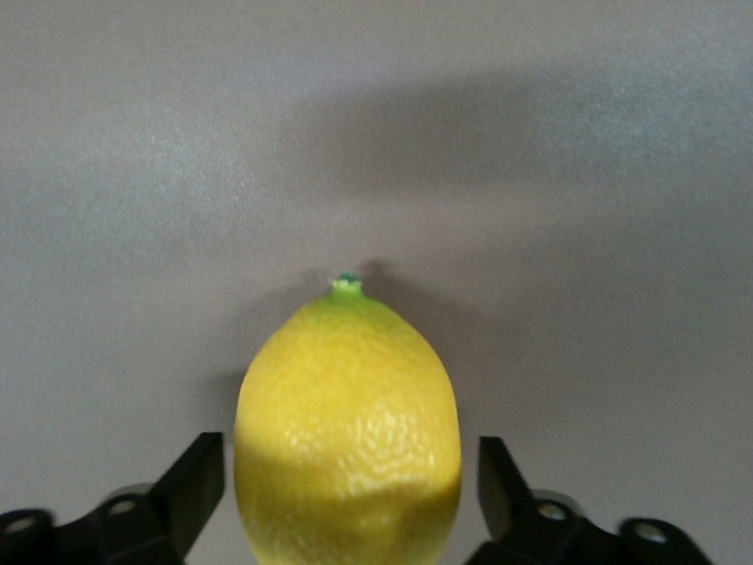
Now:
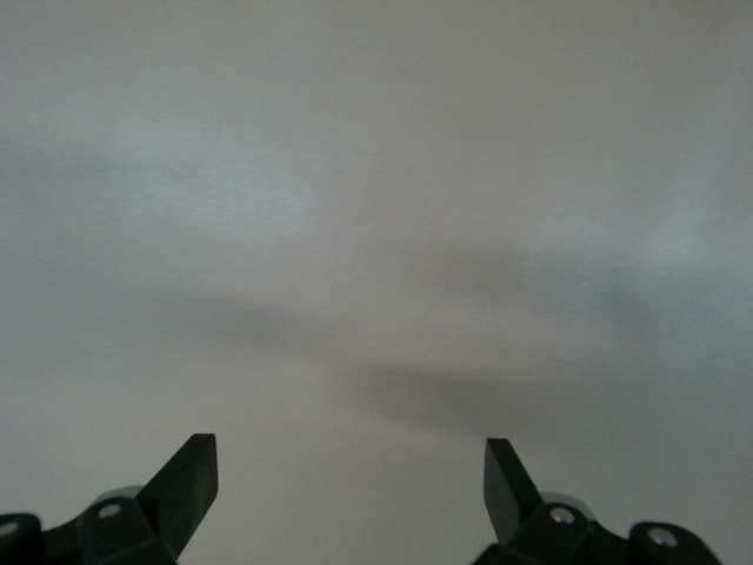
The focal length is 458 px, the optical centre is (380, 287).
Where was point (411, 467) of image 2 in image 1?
[635, 400]
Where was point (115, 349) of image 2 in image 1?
[67, 391]
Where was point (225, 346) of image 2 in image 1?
[245, 318]
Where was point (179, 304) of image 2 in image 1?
[133, 275]
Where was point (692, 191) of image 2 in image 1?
out of view
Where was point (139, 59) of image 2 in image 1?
out of view
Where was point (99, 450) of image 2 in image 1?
hidden
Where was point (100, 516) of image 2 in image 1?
on the gripper
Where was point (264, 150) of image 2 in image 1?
out of view
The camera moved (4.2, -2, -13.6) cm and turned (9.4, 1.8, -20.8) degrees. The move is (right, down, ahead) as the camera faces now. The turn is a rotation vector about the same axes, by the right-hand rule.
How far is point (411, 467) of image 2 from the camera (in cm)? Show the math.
In image 1: (635, 400)
Lens distortion: small
Corrected for the turn = (635, 400) rotated by (-9.4, -1.8, 20.8) degrees = (561, 568)
Parallax in x = 561 - 411 = 150 px
Pixels from centre = 561 - 380 = 181 px
Depth = (focal length · move right - pixels from centre · move ahead) / parallax = (458 · 4.2 - 181 · (-13.6)) / 150 = (1923.6 - (-2461.6)) / 150 = 4385.2 / 150 = 29.2 cm
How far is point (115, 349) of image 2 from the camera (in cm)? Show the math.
In image 1: (67, 391)
Lens distortion: small
Corrected for the turn = (67, 391) rotated by (-9.4, -1.8, 20.8) degrees = (4, 345)
Parallax in x = 4 - 115 = -111 px
Pixels from centre = 4 - 380 = -376 px
Depth = (focal length · move right - pixels from centre · move ahead) / parallax = (458 · 4.2 - (-376) · (-13.6)) / (-111) = (1923.6 - 5113.6) / (-111) = -3190 / (-111) = 28.7 cm
